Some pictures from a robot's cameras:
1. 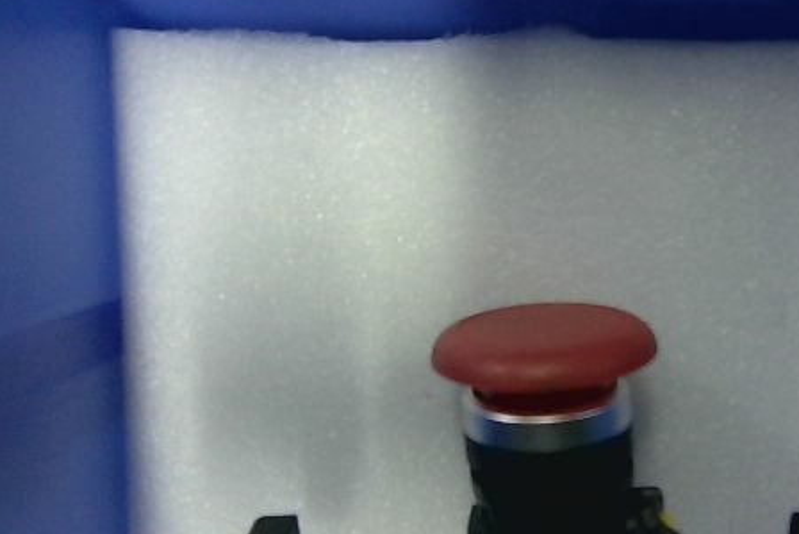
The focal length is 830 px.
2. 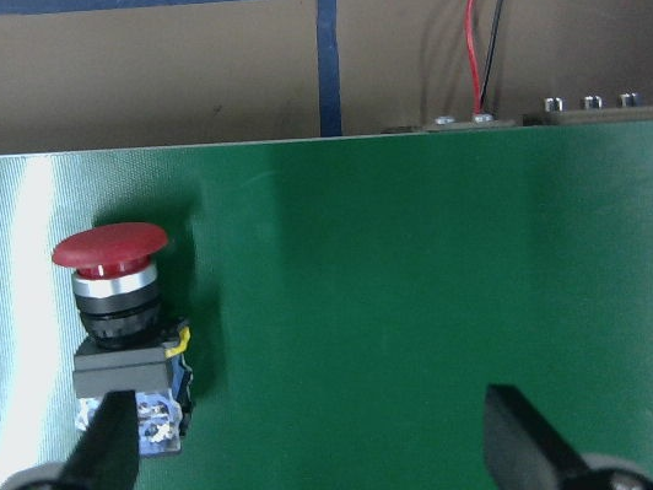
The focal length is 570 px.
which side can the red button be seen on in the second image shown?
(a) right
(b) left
b
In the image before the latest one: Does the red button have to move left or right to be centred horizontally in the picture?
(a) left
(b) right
a
